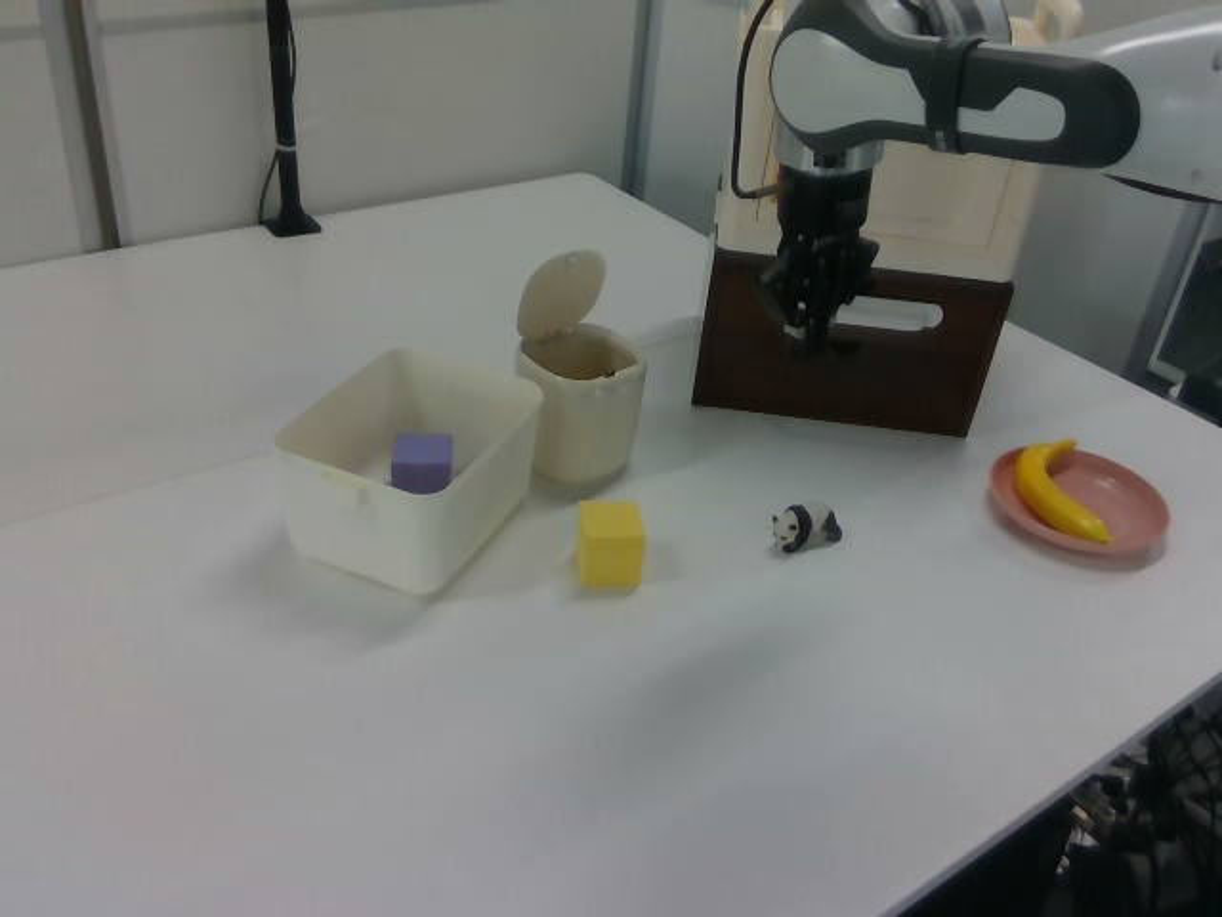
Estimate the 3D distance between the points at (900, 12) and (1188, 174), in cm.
21.5
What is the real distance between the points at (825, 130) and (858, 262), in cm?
26.1
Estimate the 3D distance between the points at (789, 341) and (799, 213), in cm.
12.8
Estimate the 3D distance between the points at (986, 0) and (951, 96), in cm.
14.5
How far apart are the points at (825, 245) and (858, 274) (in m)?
0.06
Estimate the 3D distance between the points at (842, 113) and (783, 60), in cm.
5.6
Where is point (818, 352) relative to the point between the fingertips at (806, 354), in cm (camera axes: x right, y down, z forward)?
1.0, -0.2, 0.0
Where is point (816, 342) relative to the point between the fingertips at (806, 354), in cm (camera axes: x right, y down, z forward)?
0.8, -1.0, -0.2
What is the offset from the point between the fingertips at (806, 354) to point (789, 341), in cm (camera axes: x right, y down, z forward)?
-1.8, -1.0, -1.8
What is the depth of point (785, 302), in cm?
97.4
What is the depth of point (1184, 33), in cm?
63.2
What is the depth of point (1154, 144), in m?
0.64
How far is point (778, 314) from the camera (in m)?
1.00
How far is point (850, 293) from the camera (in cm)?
102.1
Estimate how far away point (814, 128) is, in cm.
77.5
